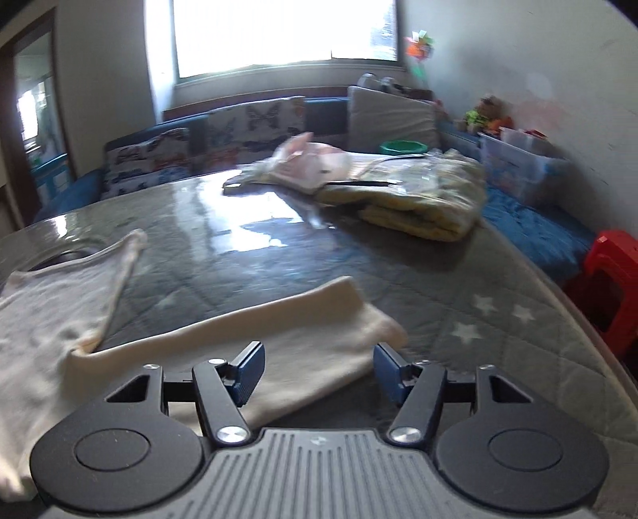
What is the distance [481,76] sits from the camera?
136.2cm

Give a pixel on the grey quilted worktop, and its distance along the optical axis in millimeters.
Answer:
(458, 279), 242 millimeters

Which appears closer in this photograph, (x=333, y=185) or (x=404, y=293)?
(x=404, y=293)

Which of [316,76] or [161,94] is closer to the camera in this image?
[161,94]

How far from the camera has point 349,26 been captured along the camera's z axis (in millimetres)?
2020

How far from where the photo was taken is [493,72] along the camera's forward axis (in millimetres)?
1246

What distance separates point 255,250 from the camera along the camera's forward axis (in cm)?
29.7

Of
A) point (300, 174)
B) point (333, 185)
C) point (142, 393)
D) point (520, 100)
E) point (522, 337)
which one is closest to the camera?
point (142, 393)

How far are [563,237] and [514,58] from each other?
1091mm

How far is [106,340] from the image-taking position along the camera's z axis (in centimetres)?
19.9

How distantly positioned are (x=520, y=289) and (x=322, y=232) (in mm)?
211

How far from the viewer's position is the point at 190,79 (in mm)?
2022

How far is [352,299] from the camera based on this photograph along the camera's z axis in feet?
0.68

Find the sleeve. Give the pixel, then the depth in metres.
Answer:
(286, 346), 0.187 metres

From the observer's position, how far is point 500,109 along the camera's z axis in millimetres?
1319

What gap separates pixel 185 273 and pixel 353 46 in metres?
2.88

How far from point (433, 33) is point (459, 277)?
2.48 m

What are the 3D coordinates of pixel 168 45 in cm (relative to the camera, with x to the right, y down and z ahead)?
(-127.1, -194.1, 168.7)

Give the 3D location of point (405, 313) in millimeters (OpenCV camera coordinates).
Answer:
(64, 29, 214)
